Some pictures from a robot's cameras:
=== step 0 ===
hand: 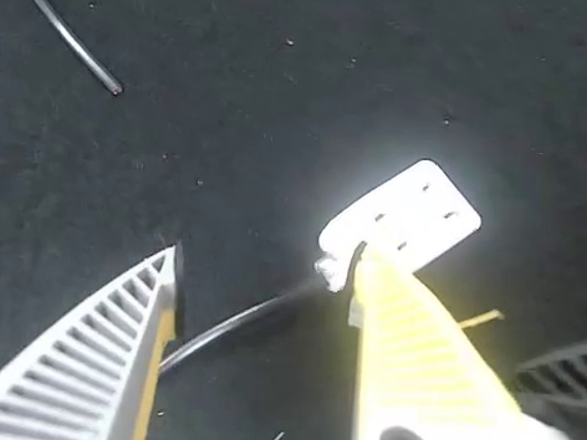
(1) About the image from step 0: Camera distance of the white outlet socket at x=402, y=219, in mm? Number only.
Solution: 193
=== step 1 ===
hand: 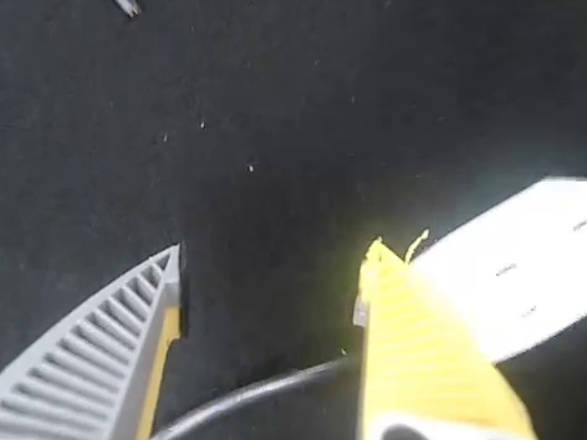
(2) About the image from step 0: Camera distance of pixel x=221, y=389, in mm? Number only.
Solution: 186
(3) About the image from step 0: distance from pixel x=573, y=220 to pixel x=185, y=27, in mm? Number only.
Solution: 174
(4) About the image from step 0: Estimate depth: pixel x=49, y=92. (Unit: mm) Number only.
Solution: 220
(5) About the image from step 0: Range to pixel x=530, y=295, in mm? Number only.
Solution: 212
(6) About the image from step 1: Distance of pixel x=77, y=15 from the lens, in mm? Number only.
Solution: 147
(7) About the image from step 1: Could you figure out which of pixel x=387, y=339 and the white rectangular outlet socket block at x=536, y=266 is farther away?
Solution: white rectangular outlet socket block at x=536, y=266
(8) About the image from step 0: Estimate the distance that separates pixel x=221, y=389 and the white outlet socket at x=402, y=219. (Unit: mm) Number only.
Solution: 81
